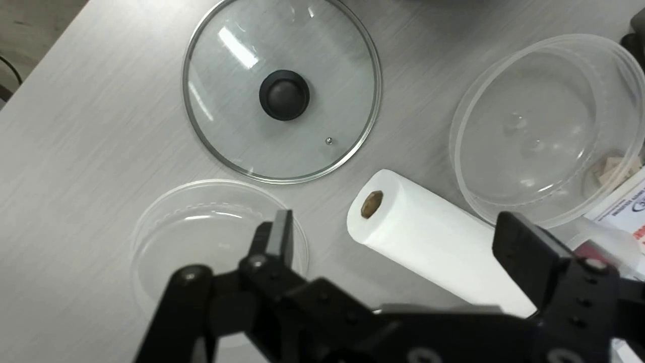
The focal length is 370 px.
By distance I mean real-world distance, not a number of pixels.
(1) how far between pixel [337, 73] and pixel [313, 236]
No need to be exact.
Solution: About 24 cm, straight-line.
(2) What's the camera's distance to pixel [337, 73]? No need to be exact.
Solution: Roughly 47 cm from the viewpoint.
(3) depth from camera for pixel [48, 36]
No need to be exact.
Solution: 118 cm.
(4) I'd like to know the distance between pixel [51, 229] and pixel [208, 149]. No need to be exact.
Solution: Roughly 24 cm.
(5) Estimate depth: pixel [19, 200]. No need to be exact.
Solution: Approximately 48 cm.
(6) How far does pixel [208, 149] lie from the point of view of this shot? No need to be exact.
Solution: 49 cm or so.
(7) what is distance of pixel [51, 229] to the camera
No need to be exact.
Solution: Its depth is about 50 cm.
